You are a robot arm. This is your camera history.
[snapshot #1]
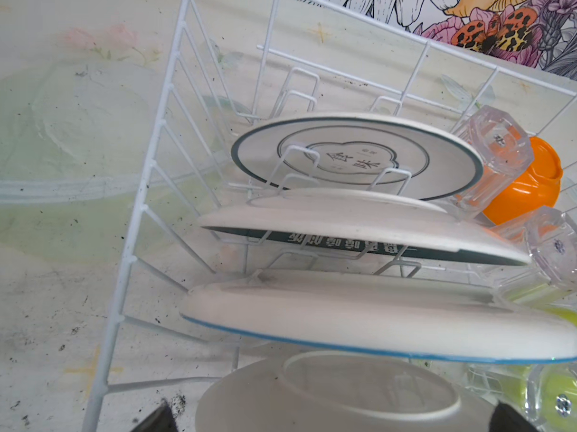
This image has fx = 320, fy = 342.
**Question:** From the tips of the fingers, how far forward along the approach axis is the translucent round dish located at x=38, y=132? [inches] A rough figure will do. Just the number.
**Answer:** 8

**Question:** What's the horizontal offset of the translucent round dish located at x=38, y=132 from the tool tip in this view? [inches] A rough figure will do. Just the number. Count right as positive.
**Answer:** -9

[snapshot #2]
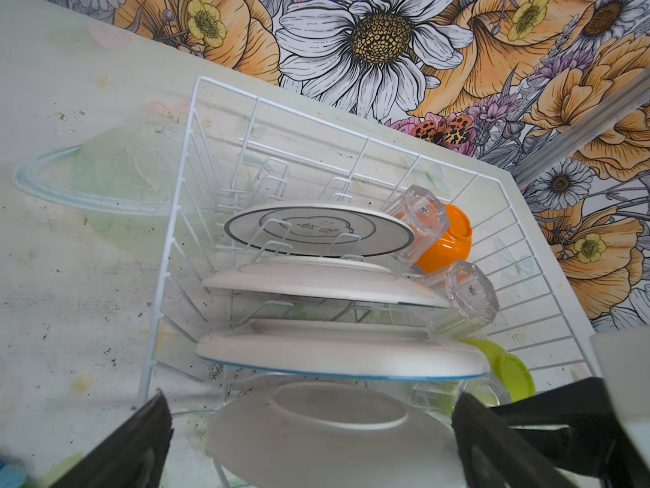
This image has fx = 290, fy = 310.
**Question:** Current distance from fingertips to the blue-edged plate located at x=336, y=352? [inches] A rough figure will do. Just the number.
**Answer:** 2

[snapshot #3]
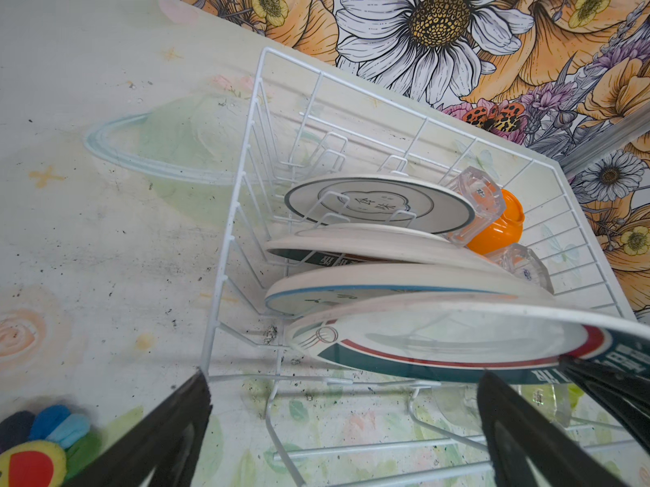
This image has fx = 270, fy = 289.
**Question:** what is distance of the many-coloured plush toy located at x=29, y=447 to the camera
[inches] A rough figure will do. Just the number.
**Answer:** 7

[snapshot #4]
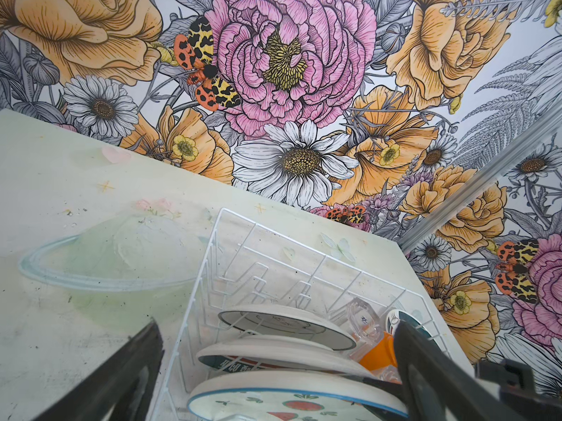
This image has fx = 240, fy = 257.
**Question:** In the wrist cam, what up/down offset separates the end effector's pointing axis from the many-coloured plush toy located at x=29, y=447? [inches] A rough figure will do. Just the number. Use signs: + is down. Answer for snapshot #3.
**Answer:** +4

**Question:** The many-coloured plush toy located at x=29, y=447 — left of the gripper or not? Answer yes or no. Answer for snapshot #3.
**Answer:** Yes

